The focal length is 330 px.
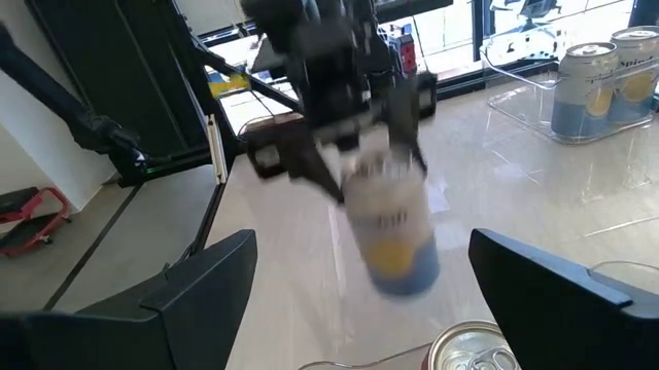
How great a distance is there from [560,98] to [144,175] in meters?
0.832

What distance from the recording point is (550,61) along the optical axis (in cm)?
70.8

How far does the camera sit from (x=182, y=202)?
0.645m

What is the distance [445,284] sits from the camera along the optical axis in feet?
1.167

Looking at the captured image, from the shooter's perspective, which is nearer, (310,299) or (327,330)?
(327,330)

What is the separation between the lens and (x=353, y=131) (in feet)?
1.012

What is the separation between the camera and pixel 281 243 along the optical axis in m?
0.476

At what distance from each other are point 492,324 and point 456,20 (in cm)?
301.3

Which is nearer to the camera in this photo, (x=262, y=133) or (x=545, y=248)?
(x=262, y=133)

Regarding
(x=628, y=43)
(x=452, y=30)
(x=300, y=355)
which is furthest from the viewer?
(x=452, y=30)

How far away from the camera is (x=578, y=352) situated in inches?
2.60

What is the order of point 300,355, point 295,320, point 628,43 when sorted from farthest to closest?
point 628,43, point 295,320, point 300,355

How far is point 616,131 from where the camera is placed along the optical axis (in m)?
0.485

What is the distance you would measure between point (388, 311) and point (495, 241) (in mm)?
277

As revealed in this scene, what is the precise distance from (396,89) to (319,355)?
26.0 cm

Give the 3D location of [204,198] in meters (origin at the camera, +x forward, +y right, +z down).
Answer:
(0.634, -0.248, 0.023)

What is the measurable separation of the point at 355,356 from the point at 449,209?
230 millimetres

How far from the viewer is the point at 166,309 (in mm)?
60

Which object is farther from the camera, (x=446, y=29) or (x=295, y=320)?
(x=446, y=29)

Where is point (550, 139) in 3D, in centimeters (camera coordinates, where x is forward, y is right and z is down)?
(52.1, 33.6, -7.4)

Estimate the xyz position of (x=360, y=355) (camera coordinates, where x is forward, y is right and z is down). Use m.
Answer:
(0.315, 0.024, 0.159)

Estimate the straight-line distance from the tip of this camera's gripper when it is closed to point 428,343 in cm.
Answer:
24.8

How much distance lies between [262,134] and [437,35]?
9.432ft

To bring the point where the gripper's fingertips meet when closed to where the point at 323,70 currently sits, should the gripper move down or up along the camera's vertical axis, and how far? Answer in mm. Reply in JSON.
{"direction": "up", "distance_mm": 116}

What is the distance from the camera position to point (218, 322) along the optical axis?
0.264ft

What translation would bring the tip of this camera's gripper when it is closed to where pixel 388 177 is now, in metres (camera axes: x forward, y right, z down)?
(0.114, 0.025, -0.025)

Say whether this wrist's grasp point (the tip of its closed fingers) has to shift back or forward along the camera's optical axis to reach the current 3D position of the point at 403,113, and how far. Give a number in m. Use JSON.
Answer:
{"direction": "forward", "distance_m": 0.175}
